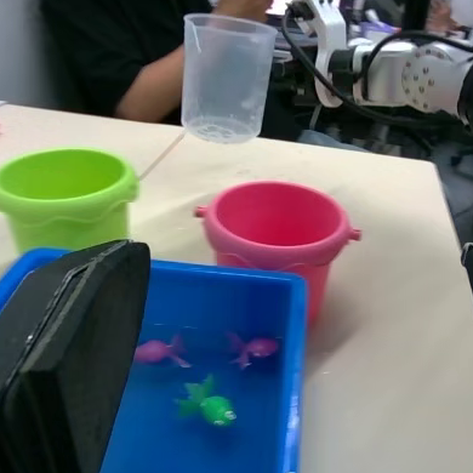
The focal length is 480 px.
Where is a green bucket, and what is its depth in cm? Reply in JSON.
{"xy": [47, 212], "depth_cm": 35.8}
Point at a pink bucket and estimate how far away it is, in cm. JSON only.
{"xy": [258, 214], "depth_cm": 43.6}
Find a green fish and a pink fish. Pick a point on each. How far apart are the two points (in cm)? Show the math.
Green fish: pixel (217, 412), depth ≈ 29.0 cm
Pink fish: pixel (153, 352), depth ≈ 33.1 cm
Offset across the image ≈ 5.7 cm
Depth offset = 33.1 - 29.0 = 4.1 cm
Total distance = √(offset across the image² + depth offset²) = √(5.7² + 4.1²) = 7.0 cm
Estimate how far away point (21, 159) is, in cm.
41.7
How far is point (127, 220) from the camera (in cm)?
41.3
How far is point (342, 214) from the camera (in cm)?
38.5
